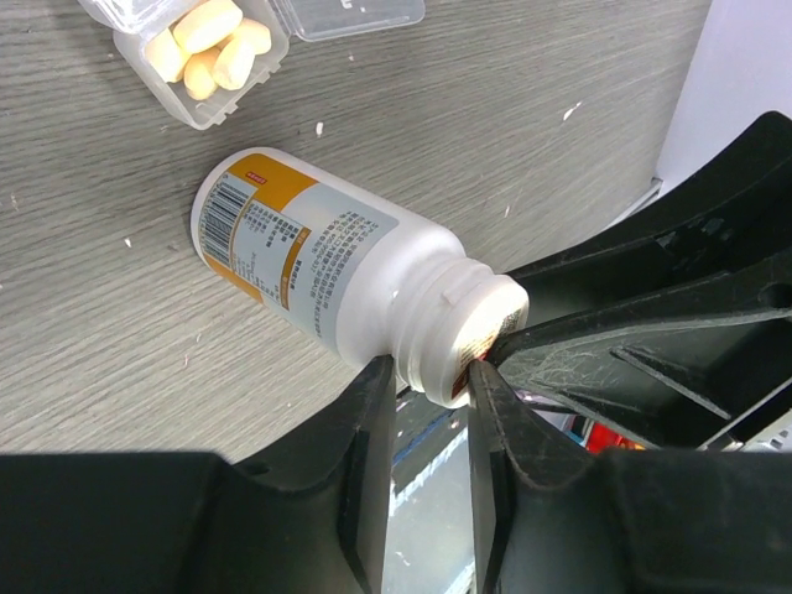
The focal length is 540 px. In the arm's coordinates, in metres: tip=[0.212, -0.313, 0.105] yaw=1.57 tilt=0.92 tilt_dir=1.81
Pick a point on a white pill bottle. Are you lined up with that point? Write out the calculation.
White pill bottle: pixel (354, 266)
Going straight down, the gripper lands at: (223, 247)
Offset right in the picture ~ -0.002 m
Offset up in the picture ~ 0.025 m (measured in the arm's xy plane; from this camera angle, the point appears below the landing spot)
Picture right, in the arm's axes = (cos(yaw), sin(yaw)) = (cos(1.57), sin(1.57)) = (0.001, 1.000)
Picture up, in the arm's axes = (-sin(yaw), cos(yaw)) = (-1.000, 0.001)
Move = offset right * picture right + offset up * picture up = -0.002 * (0.001, 1.000) + 0.025 * (-1.000, 0.001) = (-0.025, -0.002) m
New position = tip + move = (0.212, -0.313) + (-0.025, -0.002) = (0.187, -0.315) m
Distance to move = sqrt((-0.025)**2 + (-0.002)**2) = 0.025 m
Lined up (within 0.02 m)? 0.025 >= 0.02, so no
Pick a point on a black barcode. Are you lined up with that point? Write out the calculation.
Black barcode: pixel (227, 201)
Going straight down, the gripper lands at: (223, 247)
Offset right in the picture ~ -0.003 m
Offset up in the picture ~ 0.026 m
Picture right, in the arm's axes = (cos(yaw), sin(yaw)) = (cos(1.57), sin(1.57)) = (0.001, 1.000)
Picture up, in the arm's axes = (-sin(yaw), cos(yaw)) = (-1.000, 0.001)
Move = offset right * picture right + offset up * picture up = -0.003 * (0.001, 1.000) + 0.026 * (-1.000, 0.001) = (-0.026, -0.003) m
New position = tip + move = (0.212, -0.313) + (-0.026, -0.003) = (0.186, -0.316) m
Distance to move = sqrt((-0.026)**2 + (-0.003)**2) = 0.026 m
Lined up (within 0.02 m)? 0.026 >= 0.02, so no
